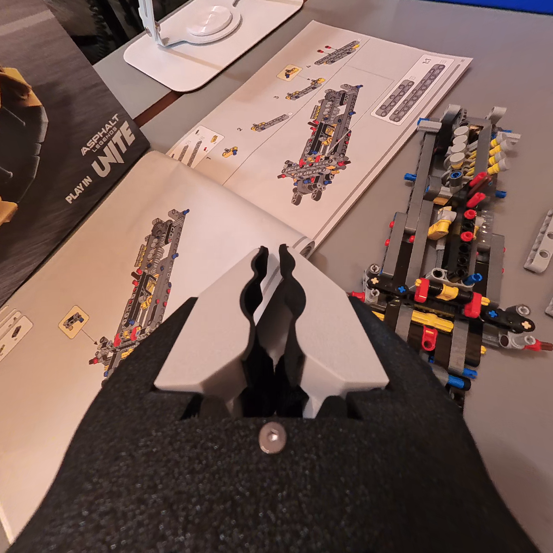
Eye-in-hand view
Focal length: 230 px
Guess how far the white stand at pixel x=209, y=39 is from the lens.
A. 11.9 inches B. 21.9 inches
A
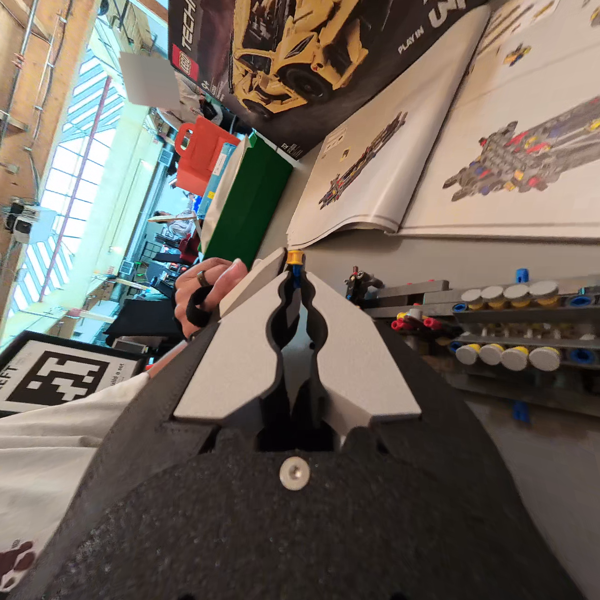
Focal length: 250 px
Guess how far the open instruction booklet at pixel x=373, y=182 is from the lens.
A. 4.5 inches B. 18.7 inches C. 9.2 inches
C
